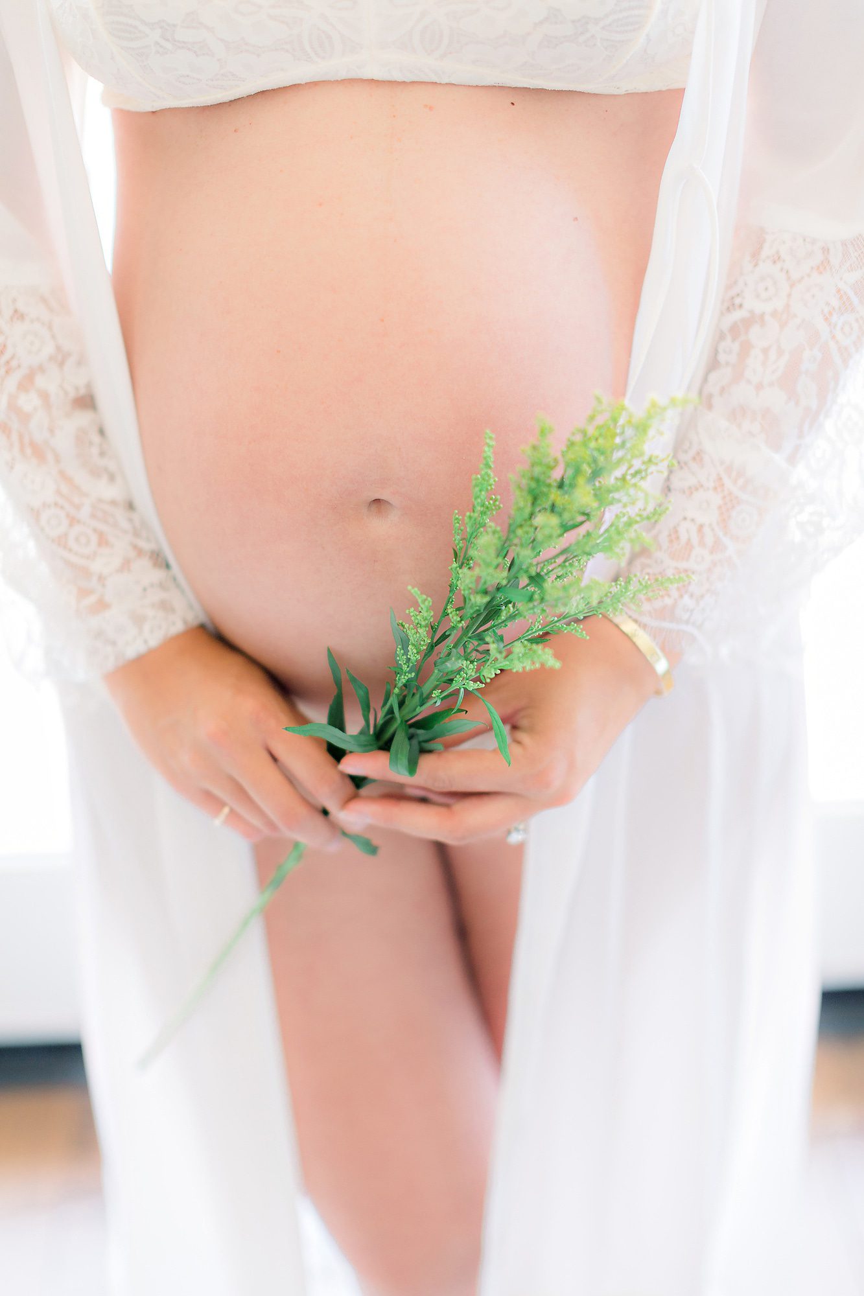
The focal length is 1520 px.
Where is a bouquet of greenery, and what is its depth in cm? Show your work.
Position in the image: (496, 601)
Opposite edges: (138, 1063), (672, 399)
Span in pixels = √((672 − 138)² + (1063 − 399)²) = 852 px
Physical span ≈ 37.7 cm
Distance = focal length × physical span ÷ span in pixels = 1520 × 37.7 ÷ 852 = 67.3 cm
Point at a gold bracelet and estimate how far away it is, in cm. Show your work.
Position in the image: (645, 648)
Opposite edges: (618, 612), (671, 687)
Span in pixels = √((671 − 618)² + (687 − 612)²) = 92 px
Physical span ≈ 5.1 cm
Distance = focal length × physical span ÷ span in pixels = 1520 × 5.1 ÷ 92 = 84.3 cm
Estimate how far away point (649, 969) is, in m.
0.960
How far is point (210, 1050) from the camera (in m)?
0.971
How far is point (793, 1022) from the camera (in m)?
0.975
